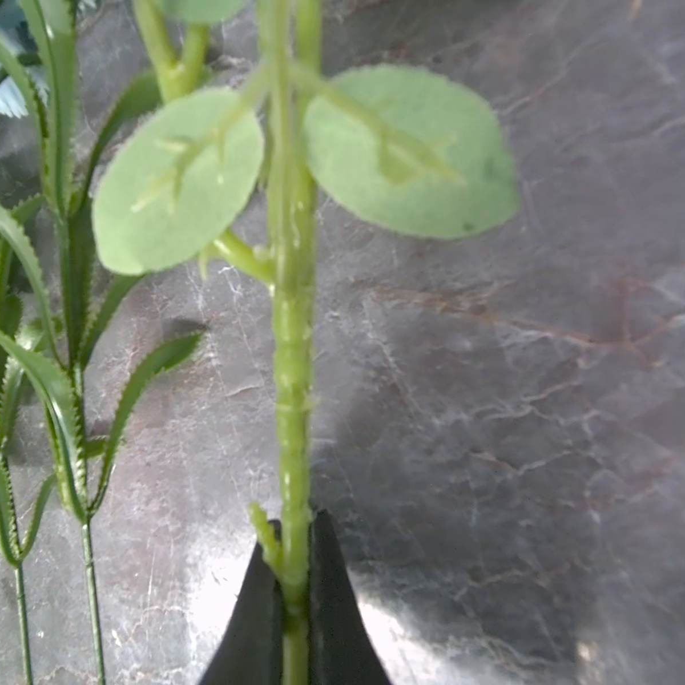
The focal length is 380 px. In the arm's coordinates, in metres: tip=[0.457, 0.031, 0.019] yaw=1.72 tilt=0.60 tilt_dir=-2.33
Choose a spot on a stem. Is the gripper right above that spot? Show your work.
Stem: pixel (86, 526)
Going straight down, the gripper lands at: (301, 535)
Gap right in the picture ≈ -0.075 m
Gap up in the picture ≈ -0.010 m, ignoring height (the point only appears above the landing spot because of the viewpoint)
Picture right, in the arm's axes = (cos(yaw), sin(yaw)) = (cos(1.72), sin(1.72)) = (-0.149, 0.989)
Picture up, in the arm's axes = (-sin(yaw), cos(yaw)) = (-0.989, -0.149)
Move = gap right × picture right + gap up × picture up = -0.075 × (-0.149, 0.989) + (-0.010) × (-0.989, -0.149) = (0.021, -0.073) m
Goal = tip + move = (0.457, 0.031) + (0.021, -0.073) = (0.478, -0.042) m
Distance to move = √(0.021² + (-0.073)²) = 0.076 m
Lined up (within 0.02 m)? 0.076 ≥ 0.02, so no
